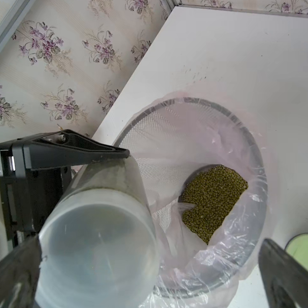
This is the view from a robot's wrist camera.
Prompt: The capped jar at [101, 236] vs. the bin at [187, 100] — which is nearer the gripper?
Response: The capped jar.

